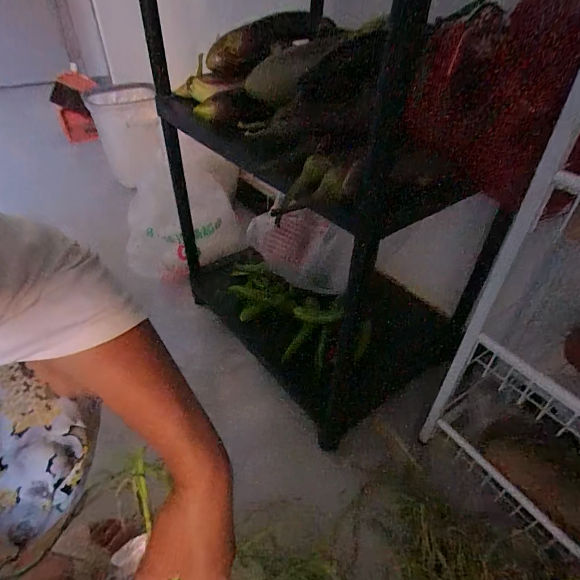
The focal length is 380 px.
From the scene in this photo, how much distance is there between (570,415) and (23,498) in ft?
1.701

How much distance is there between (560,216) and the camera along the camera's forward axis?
354 millimetres

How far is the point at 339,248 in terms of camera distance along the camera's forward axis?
70.5 cm

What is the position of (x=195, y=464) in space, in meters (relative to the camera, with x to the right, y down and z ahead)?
(-0.069, 0.127, 0.280)

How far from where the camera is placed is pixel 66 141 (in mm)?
1753

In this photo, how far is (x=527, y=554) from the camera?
51.0 centimetres

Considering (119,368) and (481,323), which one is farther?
(481,323)

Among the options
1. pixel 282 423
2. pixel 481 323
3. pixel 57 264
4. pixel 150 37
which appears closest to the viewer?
pixel 57 264

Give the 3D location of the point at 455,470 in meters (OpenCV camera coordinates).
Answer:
(0.268, 0.293, 0.622)

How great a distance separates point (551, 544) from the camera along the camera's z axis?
0.503 m

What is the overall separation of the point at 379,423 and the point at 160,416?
0.518 meters

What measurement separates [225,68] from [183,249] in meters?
0.437

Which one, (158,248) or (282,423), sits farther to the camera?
(158,248)

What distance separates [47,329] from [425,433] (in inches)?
24.25

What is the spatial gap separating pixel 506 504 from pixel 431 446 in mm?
130

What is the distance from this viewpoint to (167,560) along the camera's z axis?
0.276 metres

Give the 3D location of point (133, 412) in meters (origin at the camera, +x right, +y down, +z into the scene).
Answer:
(-0.114, 0.089, 0.280)

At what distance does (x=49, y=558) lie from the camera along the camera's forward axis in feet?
1.632

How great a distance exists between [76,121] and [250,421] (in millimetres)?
1690

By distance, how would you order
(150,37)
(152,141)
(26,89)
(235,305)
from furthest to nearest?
(26,89), (152,141), (235,305), (150,37)

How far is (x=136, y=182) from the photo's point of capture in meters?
1.372

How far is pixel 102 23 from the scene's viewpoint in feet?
5.957

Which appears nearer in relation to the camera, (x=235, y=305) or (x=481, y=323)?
(x=481, y=323)
